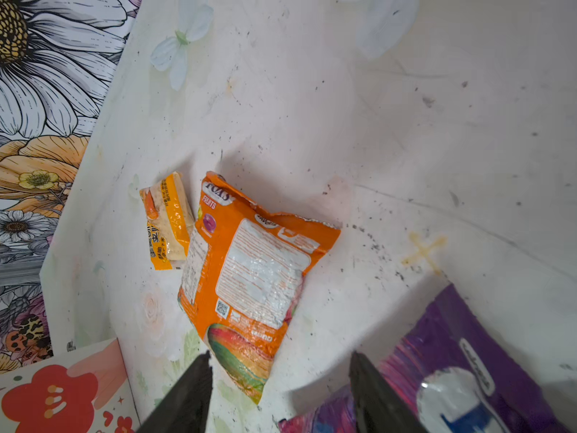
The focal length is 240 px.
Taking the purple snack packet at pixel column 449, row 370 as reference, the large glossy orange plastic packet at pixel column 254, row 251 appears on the left side in the photo.
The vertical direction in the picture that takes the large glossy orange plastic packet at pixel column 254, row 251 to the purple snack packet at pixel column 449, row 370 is down.
